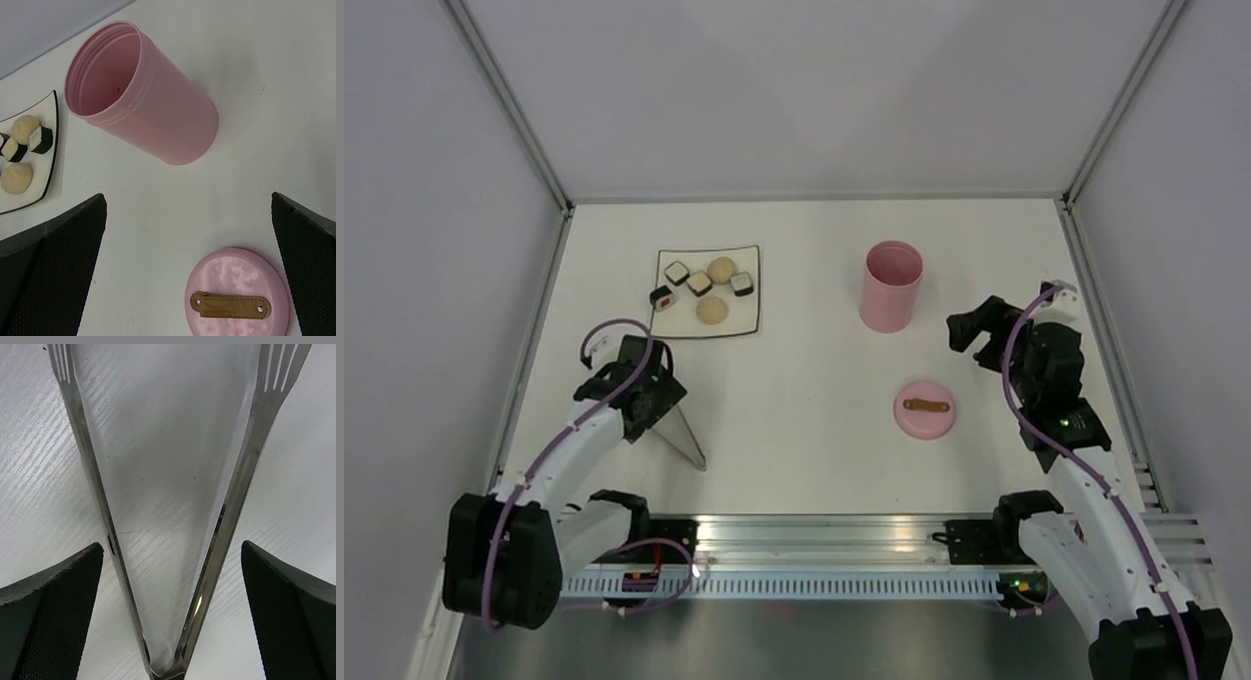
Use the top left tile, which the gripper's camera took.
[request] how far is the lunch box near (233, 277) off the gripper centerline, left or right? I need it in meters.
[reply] 0.043 m right
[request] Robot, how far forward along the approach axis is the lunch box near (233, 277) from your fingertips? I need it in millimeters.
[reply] approximately 14 mm
